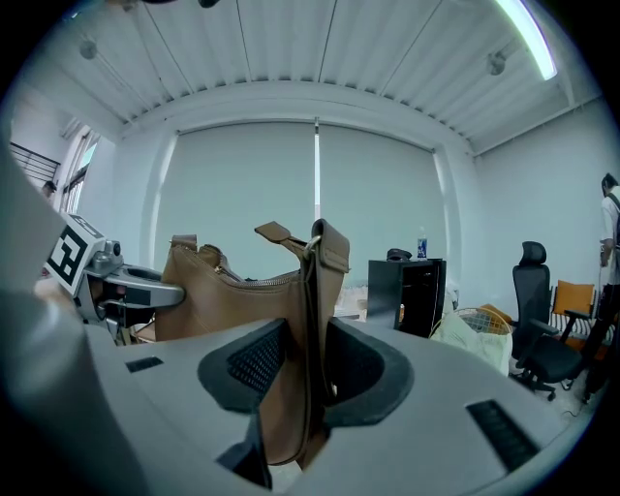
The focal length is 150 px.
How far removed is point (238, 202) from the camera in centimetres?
127.4

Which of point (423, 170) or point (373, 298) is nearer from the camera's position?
point (373, 298)

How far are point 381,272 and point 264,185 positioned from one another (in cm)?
125.4

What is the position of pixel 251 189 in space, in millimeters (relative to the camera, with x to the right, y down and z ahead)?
(-549, -521, 1295)

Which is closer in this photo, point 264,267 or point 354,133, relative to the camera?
point 264,267

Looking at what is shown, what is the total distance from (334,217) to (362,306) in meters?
0.89

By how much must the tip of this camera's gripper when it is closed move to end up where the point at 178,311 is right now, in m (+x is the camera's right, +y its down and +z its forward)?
(-0.173, 0.041, 0.044)

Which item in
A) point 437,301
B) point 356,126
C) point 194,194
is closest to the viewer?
point 437,301

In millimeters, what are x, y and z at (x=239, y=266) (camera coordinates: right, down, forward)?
(-628, 211, 1245)

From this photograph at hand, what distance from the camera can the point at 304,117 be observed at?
1348 mm

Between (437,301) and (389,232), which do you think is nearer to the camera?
(437,301)

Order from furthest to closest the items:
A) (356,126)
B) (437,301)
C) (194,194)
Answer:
(356,126), (194,194), (437,301)

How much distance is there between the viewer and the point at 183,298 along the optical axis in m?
0.15

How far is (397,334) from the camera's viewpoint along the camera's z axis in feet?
0.22

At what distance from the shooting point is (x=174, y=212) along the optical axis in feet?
3.87

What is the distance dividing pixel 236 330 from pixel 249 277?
129.7 cm

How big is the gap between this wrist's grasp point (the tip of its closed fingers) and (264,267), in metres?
1.24

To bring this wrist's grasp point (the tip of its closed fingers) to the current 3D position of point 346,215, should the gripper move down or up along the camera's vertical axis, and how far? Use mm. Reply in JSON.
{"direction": "up", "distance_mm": 329}

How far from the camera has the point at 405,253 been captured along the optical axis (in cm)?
96.0

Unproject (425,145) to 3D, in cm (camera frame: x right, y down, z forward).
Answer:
(175.6, -147.4, 159.1)

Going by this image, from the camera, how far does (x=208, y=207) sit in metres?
1.23

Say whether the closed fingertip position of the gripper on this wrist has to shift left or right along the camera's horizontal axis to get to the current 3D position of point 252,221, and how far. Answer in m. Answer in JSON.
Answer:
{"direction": "left", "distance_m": 0.512}

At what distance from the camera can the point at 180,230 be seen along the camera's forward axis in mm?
1182

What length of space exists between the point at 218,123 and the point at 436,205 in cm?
293.5

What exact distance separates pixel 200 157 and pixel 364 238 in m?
1.96

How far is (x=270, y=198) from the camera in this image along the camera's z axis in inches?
51.70

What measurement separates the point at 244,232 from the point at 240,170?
0.65m
